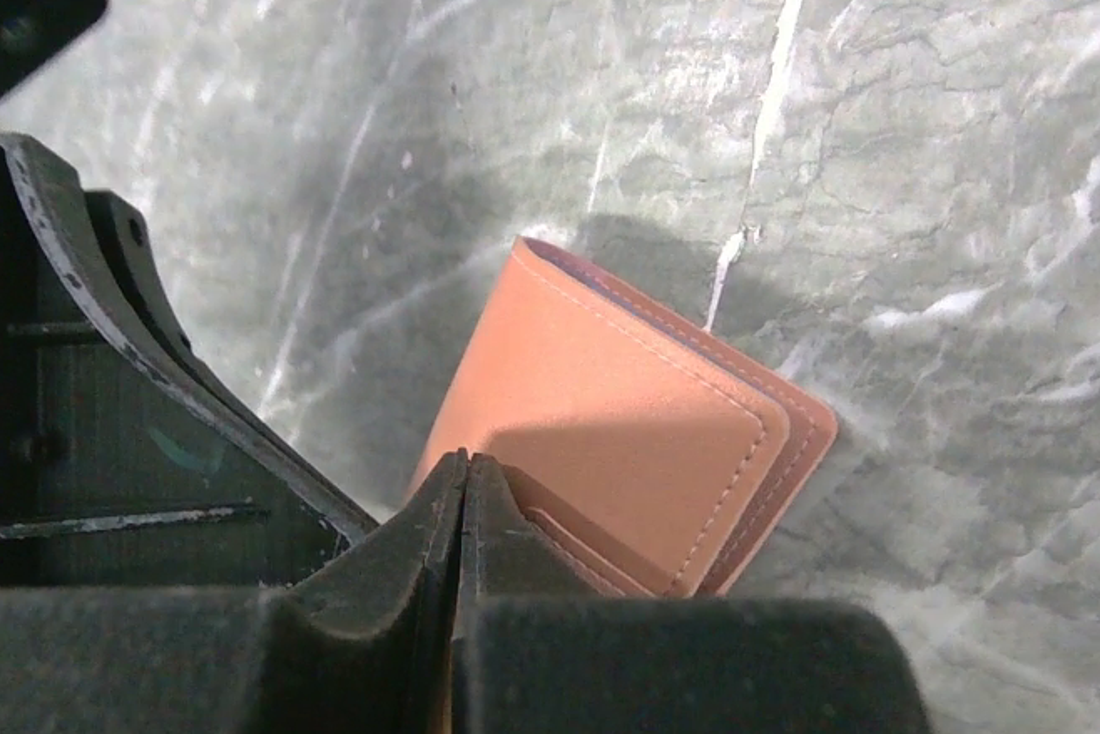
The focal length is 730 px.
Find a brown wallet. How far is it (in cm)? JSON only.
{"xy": [659, 442], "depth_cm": 12.0}
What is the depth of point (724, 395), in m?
0.113
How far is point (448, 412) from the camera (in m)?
0.160
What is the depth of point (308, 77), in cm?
22.0
